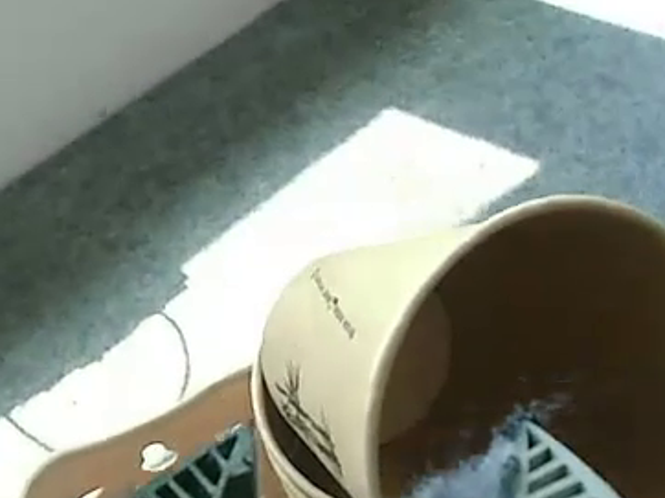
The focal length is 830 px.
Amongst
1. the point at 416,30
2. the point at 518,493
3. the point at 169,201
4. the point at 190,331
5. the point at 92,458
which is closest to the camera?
the point at 518,493

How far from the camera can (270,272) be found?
465 mm

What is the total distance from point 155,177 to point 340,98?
0.131 meters

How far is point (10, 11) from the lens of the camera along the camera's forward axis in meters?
0.460

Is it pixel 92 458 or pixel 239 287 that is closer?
pixel 92 458

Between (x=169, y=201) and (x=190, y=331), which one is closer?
(x=190, y=331)

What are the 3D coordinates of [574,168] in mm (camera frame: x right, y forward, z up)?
(140, 500, 46)

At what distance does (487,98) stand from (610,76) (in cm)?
7.8

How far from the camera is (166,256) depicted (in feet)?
1.562

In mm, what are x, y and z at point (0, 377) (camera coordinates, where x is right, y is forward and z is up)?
(-178, 431, -69)

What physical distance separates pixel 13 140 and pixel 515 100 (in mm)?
312

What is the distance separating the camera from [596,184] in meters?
0.491

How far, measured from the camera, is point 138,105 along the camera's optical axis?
55.5cm

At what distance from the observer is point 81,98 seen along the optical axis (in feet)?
1.732

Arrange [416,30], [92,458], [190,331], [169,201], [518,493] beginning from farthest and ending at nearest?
[416,30], [169,201], [190,331], [92,458], [518,493]

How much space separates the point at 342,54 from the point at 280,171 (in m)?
0.111

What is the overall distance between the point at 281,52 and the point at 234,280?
19.1cm

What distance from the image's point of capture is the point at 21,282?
1.541 feet

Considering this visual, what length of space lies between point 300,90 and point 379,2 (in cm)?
10.0

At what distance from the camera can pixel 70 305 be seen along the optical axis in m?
0.458

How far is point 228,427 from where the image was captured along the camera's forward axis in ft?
0.848

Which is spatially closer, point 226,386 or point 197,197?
point 226,386

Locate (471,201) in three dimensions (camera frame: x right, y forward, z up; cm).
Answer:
(8.0, 48.9, 2.7)
